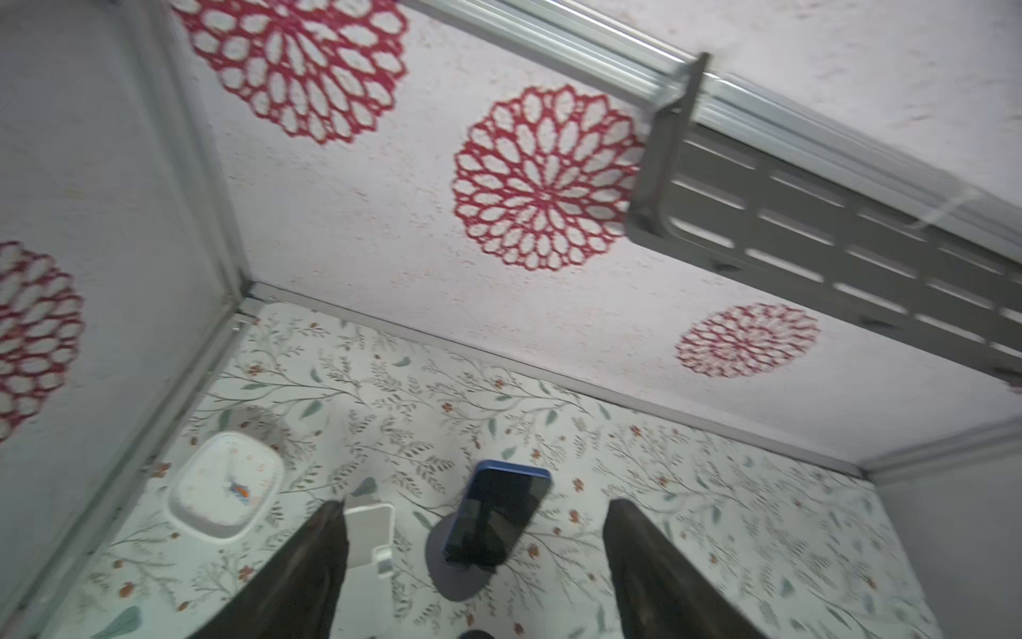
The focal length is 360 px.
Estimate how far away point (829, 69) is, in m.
0.260
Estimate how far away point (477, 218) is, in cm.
40.5
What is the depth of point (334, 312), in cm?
54.3
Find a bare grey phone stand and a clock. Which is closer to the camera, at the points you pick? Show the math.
Bare grey phone stand: at (459, 580), depth ≈ 40.0 cm
Clock: at (221, 493), depth ≈ 36.0 cm
Depths: 36.0 < 40.0
Closer to the camera: clock
